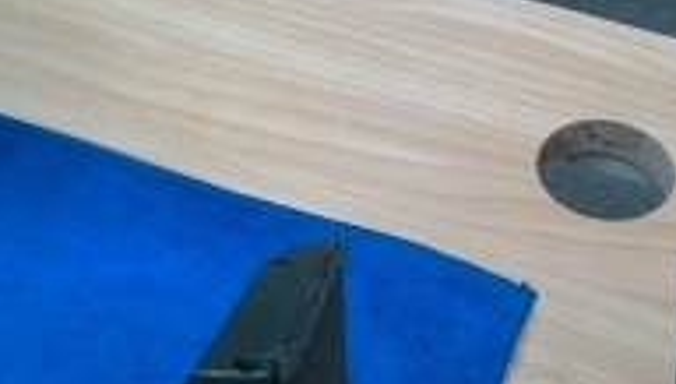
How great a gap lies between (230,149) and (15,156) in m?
0.08

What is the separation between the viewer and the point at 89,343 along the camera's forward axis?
9.47 inches

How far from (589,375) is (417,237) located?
0.07 metres

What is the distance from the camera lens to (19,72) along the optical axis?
33.7 cm

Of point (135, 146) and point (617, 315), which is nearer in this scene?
point (617, 315)

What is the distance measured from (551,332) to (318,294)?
6.10 inches

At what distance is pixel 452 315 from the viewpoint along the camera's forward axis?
0.757ft

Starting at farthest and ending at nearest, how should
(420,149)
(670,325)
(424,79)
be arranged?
(424,79), (420,149), (670,325)

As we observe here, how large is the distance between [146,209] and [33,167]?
50mm

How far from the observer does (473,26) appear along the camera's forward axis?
330mm

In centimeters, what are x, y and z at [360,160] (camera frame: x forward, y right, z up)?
(28.4, 0.9, 1.1)

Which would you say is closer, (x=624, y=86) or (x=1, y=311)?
(x=1, y=311)

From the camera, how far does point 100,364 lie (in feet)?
0.77

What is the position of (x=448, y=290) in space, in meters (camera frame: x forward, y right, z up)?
(0.237, 0.035, -0.031)

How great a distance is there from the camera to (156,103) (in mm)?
316

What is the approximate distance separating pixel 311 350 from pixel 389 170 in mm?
200

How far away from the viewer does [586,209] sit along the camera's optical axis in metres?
0.26

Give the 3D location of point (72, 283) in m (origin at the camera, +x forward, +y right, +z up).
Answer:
(0.258, -0.084, -0.030)

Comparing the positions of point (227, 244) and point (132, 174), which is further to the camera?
point (132, 174)

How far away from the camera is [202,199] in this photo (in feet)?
0.91

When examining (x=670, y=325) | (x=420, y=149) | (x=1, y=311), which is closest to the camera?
(x=670, y=325)

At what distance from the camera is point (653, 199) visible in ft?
0.85

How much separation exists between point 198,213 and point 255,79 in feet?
0.24
